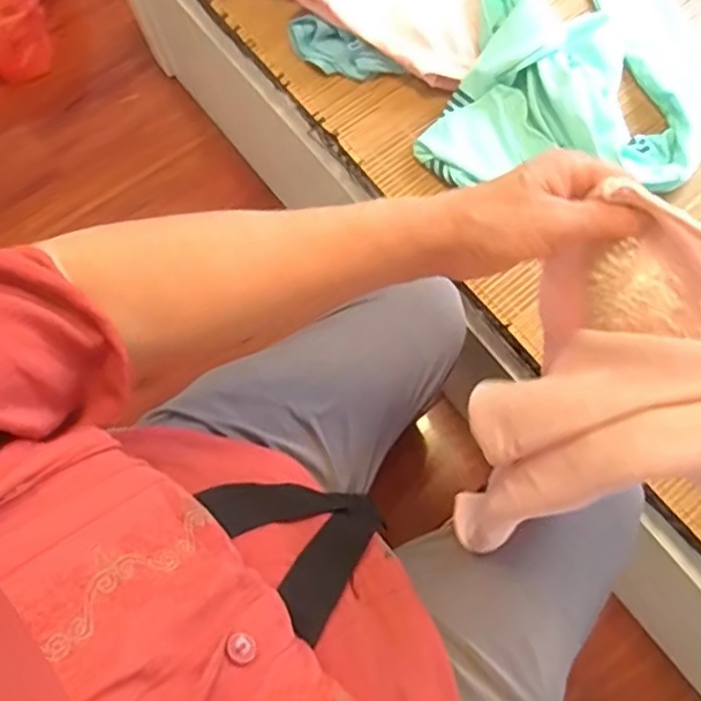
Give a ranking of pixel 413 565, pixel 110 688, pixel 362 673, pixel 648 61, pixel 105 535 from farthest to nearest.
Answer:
1. pixel 648 61
2. pixel 413 565
3. pixel 362 673
4. pixel 105 535
5. pixel 110 688

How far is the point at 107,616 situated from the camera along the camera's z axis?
0.273 meters

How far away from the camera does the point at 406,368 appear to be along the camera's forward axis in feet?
1.954

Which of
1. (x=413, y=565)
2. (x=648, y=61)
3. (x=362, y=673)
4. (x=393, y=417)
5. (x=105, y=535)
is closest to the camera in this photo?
(x=105, y=535)

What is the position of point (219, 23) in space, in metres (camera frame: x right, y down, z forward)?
(-0.161, -0.405, 0.853)

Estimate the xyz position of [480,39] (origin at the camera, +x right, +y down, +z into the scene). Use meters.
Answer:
(0.147, -0.352, 0.763)

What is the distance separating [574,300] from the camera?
460mm

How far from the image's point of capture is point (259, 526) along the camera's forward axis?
16.43 inches

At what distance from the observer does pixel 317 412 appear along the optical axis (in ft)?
1.916

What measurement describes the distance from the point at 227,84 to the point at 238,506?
104.2 cm

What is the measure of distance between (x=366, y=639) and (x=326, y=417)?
21.0cm

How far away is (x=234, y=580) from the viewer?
1.066 ft

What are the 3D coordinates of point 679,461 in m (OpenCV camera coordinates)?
(0.153, 0.051, 0.323)

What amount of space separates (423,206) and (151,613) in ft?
0.768

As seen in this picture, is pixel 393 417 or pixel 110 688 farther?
pixel 393 417

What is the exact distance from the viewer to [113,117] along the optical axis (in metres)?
1.336

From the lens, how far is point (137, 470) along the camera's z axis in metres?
0.340

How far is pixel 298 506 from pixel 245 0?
2.170 feet

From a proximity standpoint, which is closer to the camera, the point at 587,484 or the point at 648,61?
the point at 587,484

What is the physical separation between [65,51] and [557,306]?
1.291 m

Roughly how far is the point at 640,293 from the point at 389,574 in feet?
0.824

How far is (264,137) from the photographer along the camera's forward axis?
51.76 inches

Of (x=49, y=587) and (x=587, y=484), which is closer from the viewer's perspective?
(x=49, y=587)
